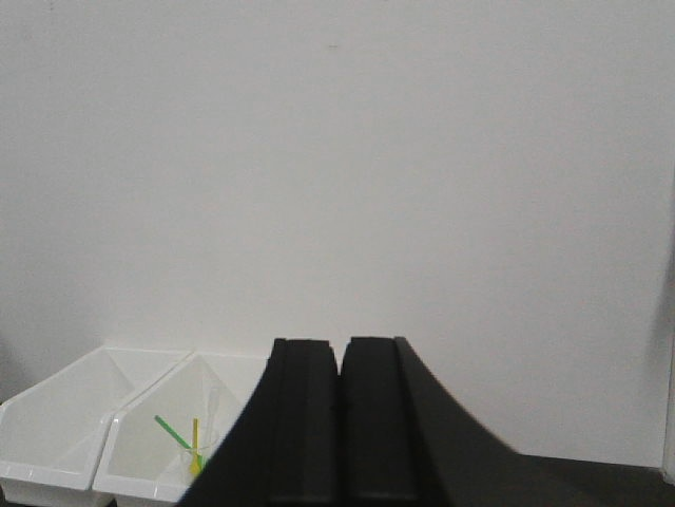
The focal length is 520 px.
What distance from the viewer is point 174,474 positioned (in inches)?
26.45

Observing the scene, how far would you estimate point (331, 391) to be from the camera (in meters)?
0.092

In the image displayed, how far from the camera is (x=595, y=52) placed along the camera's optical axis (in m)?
0.594

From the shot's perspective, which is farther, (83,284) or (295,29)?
(83,284)

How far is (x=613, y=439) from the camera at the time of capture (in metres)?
0.665

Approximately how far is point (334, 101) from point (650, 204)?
39.5 cm

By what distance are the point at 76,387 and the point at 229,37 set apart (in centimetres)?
53.1

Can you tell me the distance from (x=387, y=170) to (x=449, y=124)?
95 millimetres

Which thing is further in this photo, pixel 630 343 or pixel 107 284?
pixel 107 284

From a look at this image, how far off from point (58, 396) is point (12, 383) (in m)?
0.238

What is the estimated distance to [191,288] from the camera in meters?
0.767

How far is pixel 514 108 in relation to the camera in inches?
24.52

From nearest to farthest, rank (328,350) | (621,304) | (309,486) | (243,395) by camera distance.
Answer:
(309,486), (328,350), (621,304), (243,395)

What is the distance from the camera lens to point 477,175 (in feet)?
2.120

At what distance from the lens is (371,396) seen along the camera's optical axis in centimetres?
9.3

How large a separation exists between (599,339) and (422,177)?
0.295 metres

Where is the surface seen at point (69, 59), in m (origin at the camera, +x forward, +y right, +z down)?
(0.744, -0.380, -0.254)

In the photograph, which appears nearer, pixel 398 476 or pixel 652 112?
pixel 398 476

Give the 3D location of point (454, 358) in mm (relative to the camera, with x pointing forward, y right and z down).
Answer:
(695, 156, 161)

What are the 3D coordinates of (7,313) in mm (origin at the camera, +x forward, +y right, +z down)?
(856, -536, 122)

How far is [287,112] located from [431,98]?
7.38 inches

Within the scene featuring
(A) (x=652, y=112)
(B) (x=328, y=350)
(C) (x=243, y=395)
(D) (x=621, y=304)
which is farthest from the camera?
(C) (x=243, y=395)

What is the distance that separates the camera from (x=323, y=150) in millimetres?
684
